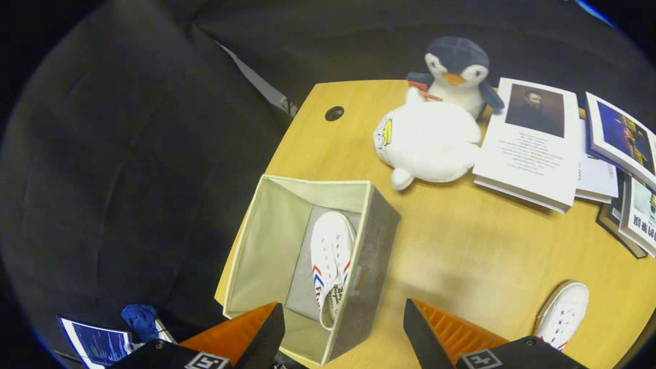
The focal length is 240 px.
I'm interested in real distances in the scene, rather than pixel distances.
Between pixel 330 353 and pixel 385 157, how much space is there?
372mm

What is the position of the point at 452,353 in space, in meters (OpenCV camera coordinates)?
(0.053, 0.082, 0.067)

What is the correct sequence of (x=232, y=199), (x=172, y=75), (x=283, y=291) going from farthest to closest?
(x=232, y=199) > (x=172, y=75) > (x=283, y=291)

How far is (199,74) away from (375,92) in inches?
25.72

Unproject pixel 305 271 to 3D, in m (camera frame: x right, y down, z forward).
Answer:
(-0.046, 0.195, 0.441)

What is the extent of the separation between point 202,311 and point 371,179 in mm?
1146

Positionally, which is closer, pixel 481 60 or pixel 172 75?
pixel 481 60

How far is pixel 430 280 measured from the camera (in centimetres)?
34.4

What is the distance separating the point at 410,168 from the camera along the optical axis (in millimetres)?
386

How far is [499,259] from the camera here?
0.300 m

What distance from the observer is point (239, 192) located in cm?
101.7

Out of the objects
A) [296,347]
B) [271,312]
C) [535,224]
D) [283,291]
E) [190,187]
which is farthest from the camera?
[190,187]

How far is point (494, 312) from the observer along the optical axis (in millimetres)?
263

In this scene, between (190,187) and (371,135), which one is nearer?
(371,135)

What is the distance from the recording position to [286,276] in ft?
1.416

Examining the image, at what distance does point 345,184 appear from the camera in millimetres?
302

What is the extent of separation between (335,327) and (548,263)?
0.361 meters

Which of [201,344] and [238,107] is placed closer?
[201,344]

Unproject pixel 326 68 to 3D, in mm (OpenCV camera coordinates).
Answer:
(-14, -456, 732)

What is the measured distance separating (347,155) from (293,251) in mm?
279

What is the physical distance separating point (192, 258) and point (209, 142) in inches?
22.36

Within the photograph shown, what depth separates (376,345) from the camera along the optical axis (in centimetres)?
32.7

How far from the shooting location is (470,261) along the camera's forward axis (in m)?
0.325
